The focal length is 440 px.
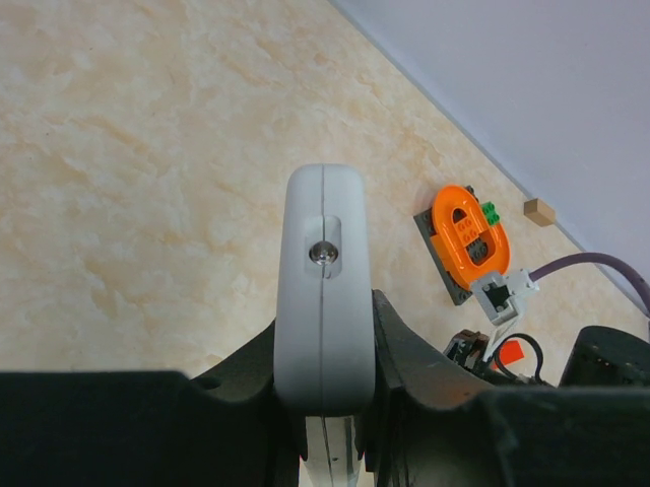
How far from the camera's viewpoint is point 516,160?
2.285 ft

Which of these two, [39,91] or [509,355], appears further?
[509,355]

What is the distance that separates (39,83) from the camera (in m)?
0.354

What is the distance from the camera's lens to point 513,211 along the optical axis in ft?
2.252

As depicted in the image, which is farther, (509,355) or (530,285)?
(509,355)

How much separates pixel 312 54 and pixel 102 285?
35.4 centimetres

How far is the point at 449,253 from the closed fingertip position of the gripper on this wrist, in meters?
0.418

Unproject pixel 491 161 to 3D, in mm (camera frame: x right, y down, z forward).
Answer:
(263, -129, 684)

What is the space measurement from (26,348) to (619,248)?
0.881 metres

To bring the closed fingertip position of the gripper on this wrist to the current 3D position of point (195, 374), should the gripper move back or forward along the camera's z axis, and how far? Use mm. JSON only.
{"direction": "forward", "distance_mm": 218}

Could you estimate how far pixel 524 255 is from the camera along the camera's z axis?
67.4cm

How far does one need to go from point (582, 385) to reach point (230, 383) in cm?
31.0

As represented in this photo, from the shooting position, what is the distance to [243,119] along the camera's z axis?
45.0 cm

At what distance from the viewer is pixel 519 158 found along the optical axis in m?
0.693

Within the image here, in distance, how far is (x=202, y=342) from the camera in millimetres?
377

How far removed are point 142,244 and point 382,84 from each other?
0.379 m

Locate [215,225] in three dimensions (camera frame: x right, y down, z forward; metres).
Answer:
(-0.100, -0.016, 0.408)

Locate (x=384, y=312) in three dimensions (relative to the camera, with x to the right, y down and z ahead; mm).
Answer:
(18, 21, 129)

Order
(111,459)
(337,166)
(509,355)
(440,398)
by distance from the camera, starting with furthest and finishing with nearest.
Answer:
(509,355) → (337,166) → (440,398) → (111,459)

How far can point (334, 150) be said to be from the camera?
0.508 m

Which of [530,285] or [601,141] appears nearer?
[530,285]

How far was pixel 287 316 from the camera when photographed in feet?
0.268

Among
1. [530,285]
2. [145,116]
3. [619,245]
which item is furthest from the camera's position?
[619,245]

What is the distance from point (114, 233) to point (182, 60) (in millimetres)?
186

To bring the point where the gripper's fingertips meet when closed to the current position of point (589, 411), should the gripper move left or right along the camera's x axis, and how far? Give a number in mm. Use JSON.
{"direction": "right", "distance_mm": 16}

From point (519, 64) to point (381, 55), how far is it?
0.599ft

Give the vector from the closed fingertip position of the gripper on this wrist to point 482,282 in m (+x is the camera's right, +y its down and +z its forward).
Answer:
(0.126, 0.013, 0.211)
